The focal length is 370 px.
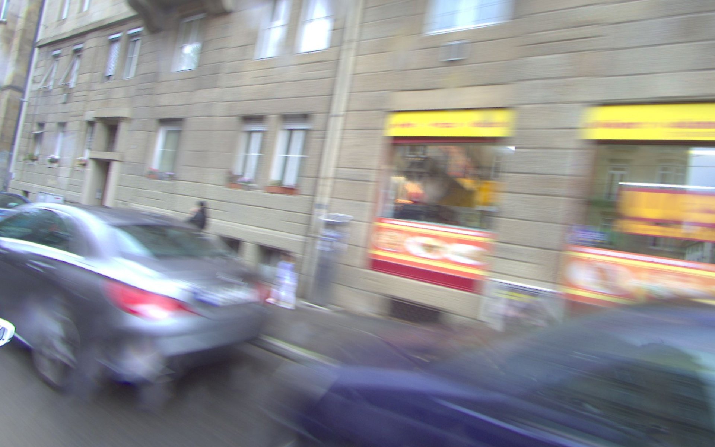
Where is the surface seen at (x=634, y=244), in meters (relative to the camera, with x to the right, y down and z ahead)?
(4.40, 0.16, 5.86)

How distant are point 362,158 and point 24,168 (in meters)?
18.0

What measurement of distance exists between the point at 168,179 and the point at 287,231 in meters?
4.87

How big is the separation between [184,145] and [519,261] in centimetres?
940

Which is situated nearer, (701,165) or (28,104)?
(701,165)

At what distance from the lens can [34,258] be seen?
10.5ft

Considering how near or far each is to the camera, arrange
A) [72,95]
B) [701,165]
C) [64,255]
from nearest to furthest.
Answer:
[64,255]
[701,165]
[72,95]

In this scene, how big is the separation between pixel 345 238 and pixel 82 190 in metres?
11.7

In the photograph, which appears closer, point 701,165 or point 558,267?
point 558,267

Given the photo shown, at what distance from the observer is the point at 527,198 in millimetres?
5677

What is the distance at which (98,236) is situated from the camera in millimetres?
3134

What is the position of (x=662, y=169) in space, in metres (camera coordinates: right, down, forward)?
(6.68, -1.36, 8.10)

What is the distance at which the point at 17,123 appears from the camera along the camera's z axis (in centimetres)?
1948

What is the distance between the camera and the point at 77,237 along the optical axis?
319 centimetres

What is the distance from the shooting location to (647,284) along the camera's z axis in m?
5.00

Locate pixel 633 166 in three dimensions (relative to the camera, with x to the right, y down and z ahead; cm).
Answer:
(620, -145, 830)

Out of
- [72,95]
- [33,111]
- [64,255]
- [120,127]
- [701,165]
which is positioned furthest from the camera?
[33,111]

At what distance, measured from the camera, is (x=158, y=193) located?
432 inches

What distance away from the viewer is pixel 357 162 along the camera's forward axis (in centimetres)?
733

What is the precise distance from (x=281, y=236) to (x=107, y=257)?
17.2 ft

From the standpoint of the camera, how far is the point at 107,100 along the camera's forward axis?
13.3 m

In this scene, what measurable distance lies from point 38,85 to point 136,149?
999 cm

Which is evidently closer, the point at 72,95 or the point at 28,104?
the point at 72,95
